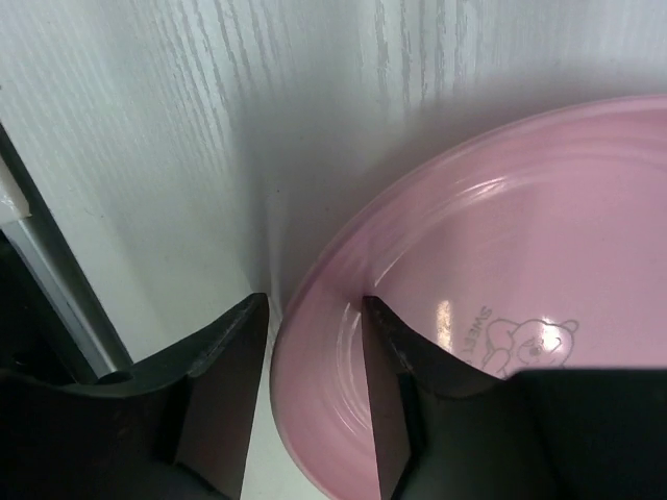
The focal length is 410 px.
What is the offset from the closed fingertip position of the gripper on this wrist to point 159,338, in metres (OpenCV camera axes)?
(-0.060, 0.015, 0.008)

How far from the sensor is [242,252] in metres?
0.139

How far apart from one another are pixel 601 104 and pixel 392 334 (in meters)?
0.089

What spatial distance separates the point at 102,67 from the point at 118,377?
8.7cm

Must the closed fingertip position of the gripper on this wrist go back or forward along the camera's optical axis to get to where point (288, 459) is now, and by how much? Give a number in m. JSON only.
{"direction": "forward", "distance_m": 0.044}

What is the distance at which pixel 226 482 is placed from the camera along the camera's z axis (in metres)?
0.092

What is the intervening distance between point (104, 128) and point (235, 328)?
71 millimetres

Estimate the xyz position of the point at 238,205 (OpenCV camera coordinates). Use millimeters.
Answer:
(-29, -16, 131)

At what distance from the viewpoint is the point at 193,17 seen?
0.106 meters

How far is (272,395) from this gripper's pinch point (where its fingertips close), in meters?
0.038

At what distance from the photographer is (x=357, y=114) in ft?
0.387

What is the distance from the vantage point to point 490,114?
11.8 centimetres

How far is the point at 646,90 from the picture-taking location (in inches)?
4.54

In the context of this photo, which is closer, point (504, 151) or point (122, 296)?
point (504, 151)

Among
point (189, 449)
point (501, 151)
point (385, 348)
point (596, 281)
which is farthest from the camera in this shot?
point (596, 281)

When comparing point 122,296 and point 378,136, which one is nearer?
point 378,136

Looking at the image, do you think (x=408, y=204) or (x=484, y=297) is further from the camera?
(x=484, y=297)

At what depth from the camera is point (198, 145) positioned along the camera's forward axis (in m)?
0.122

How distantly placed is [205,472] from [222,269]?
0.077m

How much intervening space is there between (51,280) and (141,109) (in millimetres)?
75

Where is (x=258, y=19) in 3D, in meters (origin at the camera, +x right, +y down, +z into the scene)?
(-0.018, -0.062, 0.106)

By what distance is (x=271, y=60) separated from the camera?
0.111m

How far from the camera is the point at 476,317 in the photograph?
6.03 inches

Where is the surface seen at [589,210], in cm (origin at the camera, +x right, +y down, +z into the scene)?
(8.6, -1.5, 13.3)

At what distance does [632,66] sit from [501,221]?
5.4cm

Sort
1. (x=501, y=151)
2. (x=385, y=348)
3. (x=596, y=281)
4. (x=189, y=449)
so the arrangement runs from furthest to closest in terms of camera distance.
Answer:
(x=596, y=281) > (x=501, y=151) > (x=385, y=348) > (x=189, y=449)

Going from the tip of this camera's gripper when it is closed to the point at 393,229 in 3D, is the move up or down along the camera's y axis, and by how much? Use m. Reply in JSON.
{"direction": "up", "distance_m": 0.026}
